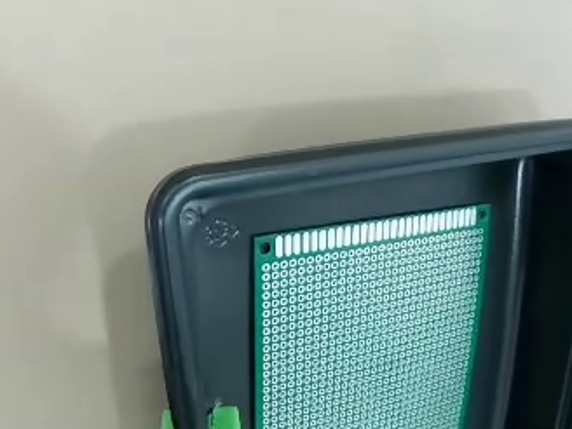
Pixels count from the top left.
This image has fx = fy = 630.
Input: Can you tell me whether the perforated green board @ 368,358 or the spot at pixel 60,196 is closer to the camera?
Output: spot at pixel 60,196
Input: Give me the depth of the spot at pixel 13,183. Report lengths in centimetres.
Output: 12.6
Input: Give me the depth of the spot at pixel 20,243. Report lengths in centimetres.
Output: 13.0
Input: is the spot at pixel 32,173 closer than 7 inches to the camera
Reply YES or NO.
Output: YES
